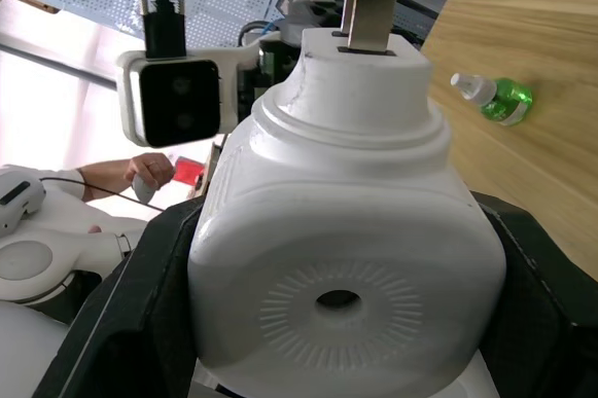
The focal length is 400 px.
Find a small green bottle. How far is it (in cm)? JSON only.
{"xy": [504, 100], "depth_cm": 40.1}
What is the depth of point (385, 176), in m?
0.066
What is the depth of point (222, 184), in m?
0.073
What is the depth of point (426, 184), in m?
0.067
